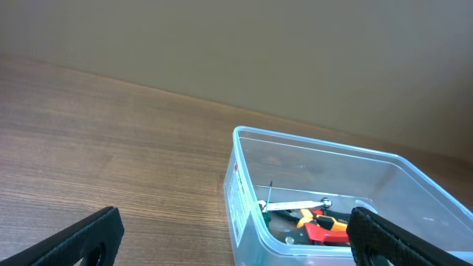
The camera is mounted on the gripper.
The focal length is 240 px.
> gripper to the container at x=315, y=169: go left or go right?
Right
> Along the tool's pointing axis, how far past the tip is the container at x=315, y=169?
24.9 centimeters
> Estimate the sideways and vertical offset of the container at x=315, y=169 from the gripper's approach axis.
Right: 12.6 centimeters / down: 14.8 centimeters
